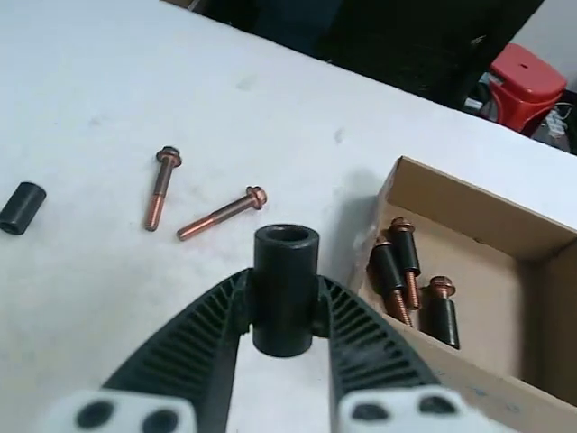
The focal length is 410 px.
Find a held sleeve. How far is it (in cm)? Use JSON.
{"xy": [286, 271], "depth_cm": 12.2}
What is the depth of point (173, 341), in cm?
9.8
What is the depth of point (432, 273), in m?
0.323
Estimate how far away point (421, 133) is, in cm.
43.2
